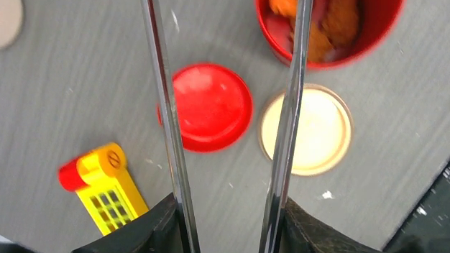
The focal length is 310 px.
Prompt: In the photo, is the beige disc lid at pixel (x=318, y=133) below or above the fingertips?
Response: above

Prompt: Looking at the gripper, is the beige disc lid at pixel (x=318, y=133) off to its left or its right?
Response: right

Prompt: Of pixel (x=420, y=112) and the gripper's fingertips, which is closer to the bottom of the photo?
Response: the gripper's fingertips

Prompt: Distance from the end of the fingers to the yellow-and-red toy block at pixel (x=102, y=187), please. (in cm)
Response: 30.4 centimetres

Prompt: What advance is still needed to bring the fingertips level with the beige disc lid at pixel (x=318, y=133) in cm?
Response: 18.4 centimetres

